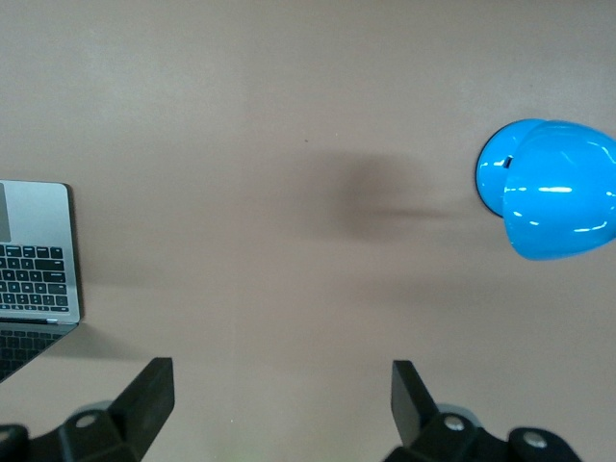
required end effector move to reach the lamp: right: 195 mm, then up: 91 mm, then forward: 132 mm
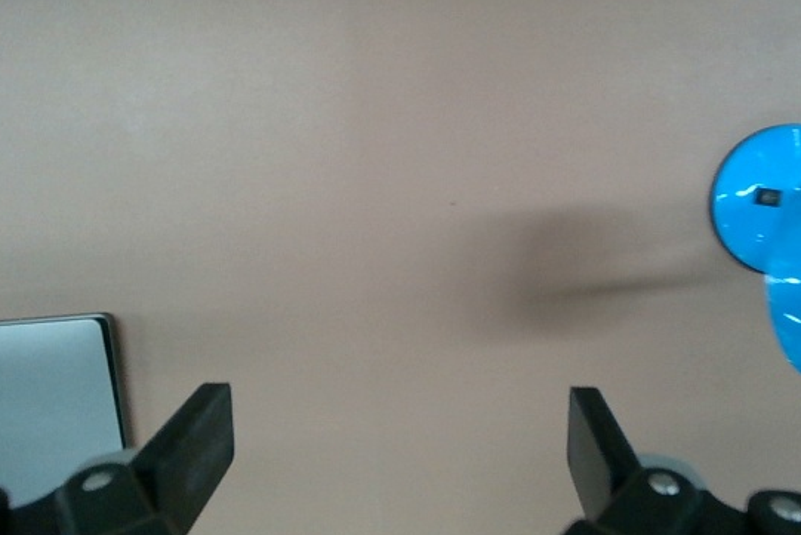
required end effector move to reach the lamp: right: 202 mm, then up: 32 mm, then forward: 144 mm
